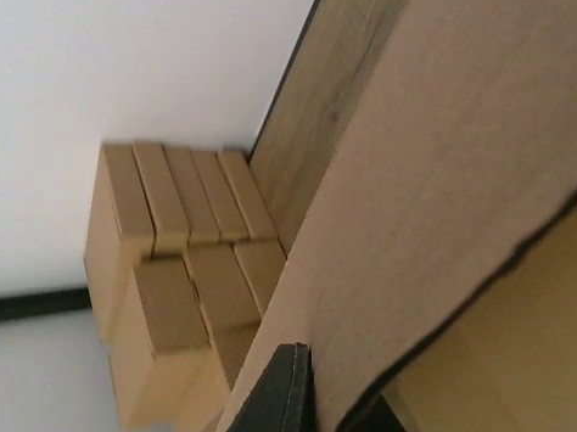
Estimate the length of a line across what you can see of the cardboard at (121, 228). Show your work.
Real span ≈ 21.9 cm
Edge pixels: (105, 342), (132, 153)
Span in pixels = √((132 - 105)² + (342 - 153)²) = 191 px
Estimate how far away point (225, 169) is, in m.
0.567
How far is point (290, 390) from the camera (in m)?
0.070
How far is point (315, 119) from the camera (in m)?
0.463
